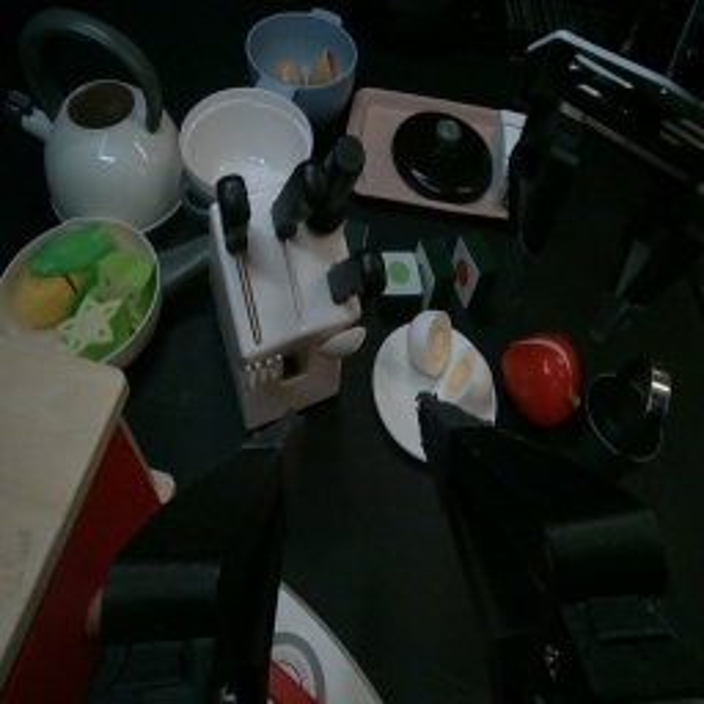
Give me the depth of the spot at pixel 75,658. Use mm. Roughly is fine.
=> 198
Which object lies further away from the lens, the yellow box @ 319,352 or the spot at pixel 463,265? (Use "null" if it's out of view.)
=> null
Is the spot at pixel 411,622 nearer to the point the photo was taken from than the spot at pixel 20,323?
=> Yep.
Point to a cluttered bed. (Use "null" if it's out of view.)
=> null
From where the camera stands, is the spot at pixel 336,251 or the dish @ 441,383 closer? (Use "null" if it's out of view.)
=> spot at pixel 336,251
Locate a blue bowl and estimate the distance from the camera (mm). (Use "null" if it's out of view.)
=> 298,48, 547 millimetres
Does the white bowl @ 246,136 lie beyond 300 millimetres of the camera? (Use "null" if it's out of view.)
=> Yep.
